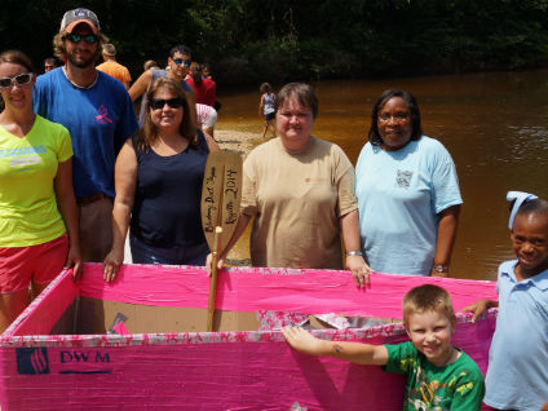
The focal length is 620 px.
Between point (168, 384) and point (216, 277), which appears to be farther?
point (216, 277)

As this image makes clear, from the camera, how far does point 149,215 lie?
10.2ft

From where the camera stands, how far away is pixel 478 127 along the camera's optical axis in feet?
50.7

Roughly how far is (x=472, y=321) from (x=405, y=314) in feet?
1.21

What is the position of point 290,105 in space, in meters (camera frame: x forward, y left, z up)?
(2.97, -0.08, 0.48)

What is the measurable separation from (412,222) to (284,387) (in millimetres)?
1073

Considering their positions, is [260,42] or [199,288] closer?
[199,288]

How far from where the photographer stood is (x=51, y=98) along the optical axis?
3287 mm

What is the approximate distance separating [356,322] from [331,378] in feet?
2.45

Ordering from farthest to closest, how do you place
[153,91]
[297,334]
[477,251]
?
1. [477,251]
2. [153,91]
3. [297,334]

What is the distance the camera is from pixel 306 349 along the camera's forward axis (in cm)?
234

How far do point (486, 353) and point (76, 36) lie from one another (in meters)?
2.51

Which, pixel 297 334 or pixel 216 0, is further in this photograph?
pixel 216 0

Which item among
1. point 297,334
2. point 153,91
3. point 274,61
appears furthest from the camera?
point 274,61

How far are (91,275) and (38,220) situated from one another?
1.28 feet

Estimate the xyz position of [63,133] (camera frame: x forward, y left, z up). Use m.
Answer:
(3.00, 1.03, 0.35)

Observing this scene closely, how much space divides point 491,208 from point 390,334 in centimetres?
637

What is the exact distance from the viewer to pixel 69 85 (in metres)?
3.30

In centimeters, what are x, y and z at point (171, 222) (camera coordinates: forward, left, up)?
(312, 52, -9)

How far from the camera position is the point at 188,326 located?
3.24 metres

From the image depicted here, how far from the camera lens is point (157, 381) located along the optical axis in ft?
7.89

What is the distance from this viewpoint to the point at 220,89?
86.6 ft

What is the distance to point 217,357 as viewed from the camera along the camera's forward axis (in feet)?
7.87
